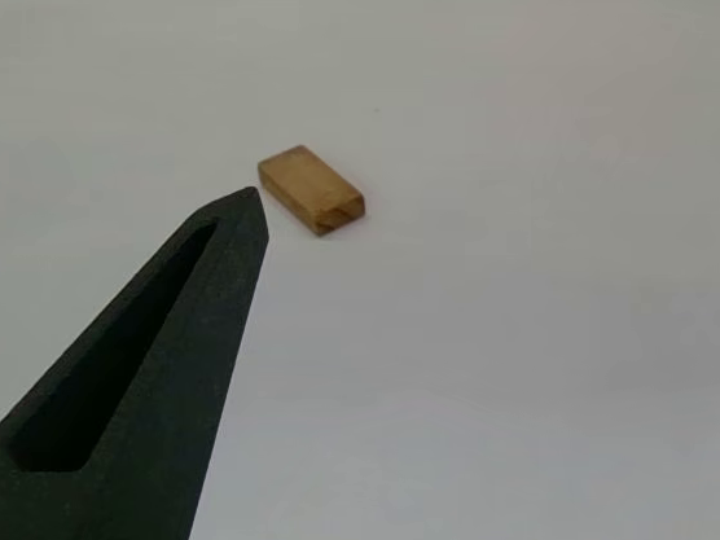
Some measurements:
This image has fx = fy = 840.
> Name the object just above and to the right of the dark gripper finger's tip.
A small wooden block
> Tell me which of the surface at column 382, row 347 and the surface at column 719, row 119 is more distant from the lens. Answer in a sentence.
For the surface at column 382, row 347 versus the surface at column 719, row 119, the deeper object is the surface at column 719, row 119.
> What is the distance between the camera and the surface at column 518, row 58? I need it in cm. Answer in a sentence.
From the viewpoint of this photo, the surface at column 518, row 58 is 53.2 cm away.
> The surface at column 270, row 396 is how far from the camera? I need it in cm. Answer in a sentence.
The estimated depth of the surface at column 270, row 396 from the camera is 33.4 cm.
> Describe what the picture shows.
A dark gripper finger reaches in from the lower left toward a small brown wooden block lying on a plain, pale surface.
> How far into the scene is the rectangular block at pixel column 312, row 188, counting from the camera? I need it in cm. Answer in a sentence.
In this image, the depth of the rectangular block at pixel column 312, row 188 is roughly 41.2 cm.
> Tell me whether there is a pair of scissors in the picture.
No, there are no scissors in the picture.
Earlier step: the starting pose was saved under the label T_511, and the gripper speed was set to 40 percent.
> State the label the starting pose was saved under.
The starting pose was saved under the label T_511.
